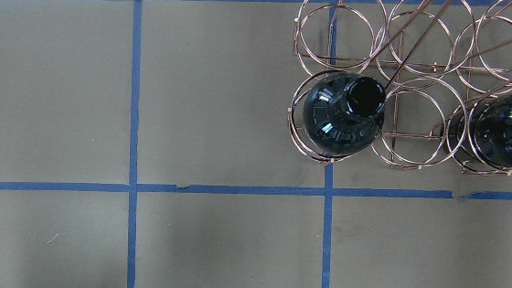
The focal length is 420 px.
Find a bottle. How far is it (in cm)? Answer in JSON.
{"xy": [345, 104], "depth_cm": 27.6}
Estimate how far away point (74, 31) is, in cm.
52.6
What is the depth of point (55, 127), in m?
0.529
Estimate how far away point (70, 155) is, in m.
0.530
